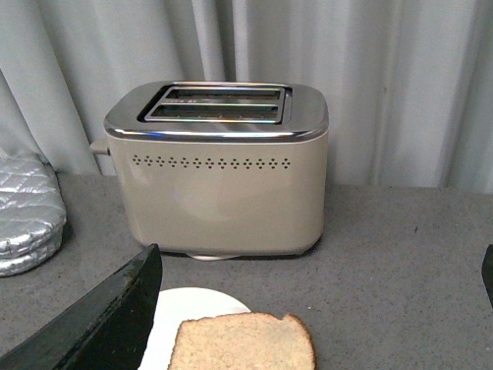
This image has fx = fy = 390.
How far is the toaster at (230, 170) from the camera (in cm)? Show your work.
Real span ≈ 23.4 cm
Edge pixels: (114, 168), (325, 172)
Span in the image = sqrt((325 - 114)^2 + (172 - 168)^2) = 211 px
Distance from the camera = focal length * real span / span in the image = 390 * 23.4 / 211 = 43.3 cm
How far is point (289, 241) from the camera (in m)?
0.471
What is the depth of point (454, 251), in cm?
50.7
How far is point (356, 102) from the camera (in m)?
0.593
